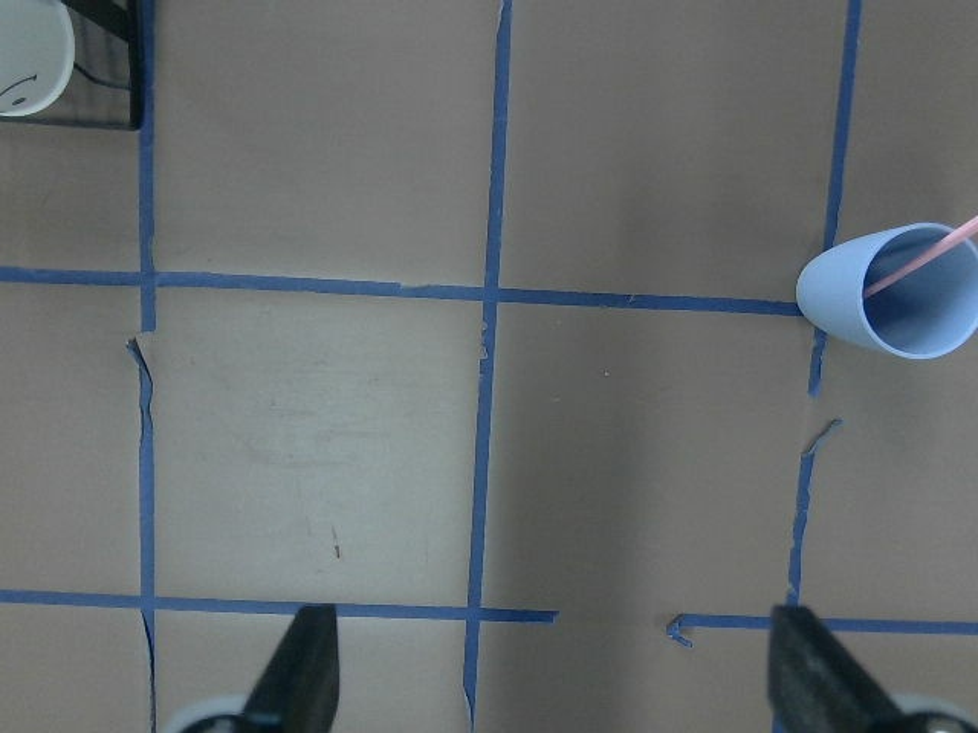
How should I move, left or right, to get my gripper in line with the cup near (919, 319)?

Right.

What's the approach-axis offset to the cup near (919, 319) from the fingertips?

Approximately 0.309 metres.

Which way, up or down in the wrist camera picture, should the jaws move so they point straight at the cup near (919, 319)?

Up.

